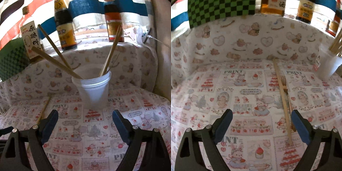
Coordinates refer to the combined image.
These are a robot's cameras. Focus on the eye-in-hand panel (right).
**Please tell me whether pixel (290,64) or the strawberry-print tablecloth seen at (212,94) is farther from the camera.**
Pixel (290,64)

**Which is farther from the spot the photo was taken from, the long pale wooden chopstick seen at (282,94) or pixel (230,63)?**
Pixel (230,63)

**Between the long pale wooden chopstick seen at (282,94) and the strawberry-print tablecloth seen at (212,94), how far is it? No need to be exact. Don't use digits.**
Six inches

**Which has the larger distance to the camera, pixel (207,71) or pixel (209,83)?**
Pixel (207,71)

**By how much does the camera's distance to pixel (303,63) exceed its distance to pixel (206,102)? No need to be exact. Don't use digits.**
Four inches

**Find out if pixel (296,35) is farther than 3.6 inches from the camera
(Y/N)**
Y

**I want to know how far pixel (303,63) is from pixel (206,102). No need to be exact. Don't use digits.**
Thirteen inches

